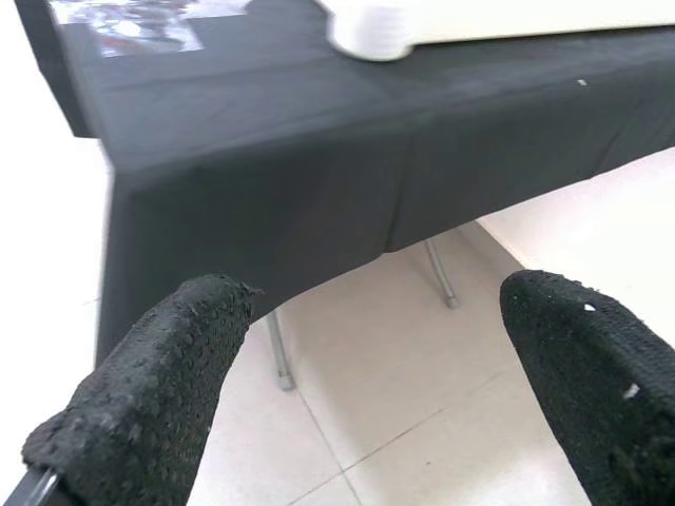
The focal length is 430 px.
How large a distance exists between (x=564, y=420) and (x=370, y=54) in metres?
0.26

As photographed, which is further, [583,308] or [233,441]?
[233,441]

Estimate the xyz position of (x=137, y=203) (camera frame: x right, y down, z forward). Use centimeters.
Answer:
(-9.2, -2.2, 19.2)

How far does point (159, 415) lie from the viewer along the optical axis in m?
0.06

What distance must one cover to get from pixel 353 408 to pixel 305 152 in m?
0.69

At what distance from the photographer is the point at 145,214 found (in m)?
0.20

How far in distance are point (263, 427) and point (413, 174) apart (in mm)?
650

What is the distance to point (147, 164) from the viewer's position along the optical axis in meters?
0.19

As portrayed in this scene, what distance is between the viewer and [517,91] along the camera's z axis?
0.957ft

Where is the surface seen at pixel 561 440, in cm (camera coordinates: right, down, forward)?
(3.9, 3.4, 7.7)

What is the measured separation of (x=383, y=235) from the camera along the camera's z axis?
12.44 inches

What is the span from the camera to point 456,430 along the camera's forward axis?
2.693ft

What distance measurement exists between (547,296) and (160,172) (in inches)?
6.68

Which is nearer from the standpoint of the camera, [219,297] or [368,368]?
[219,297]

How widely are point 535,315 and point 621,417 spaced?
0.03m

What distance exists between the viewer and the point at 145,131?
20.4 centimetres

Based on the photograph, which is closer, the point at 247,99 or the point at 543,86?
the point at 247,99

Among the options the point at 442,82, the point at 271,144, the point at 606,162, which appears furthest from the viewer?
the point at 606,162

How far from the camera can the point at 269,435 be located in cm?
77.5

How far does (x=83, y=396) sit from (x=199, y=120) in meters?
0.18

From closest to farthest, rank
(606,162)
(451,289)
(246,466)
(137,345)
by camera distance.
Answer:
(137,345), (606,162), (246,466), (451,289)

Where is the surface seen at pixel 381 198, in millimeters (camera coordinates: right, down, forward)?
(24, -35, 283)

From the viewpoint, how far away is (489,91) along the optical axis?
0.929ft
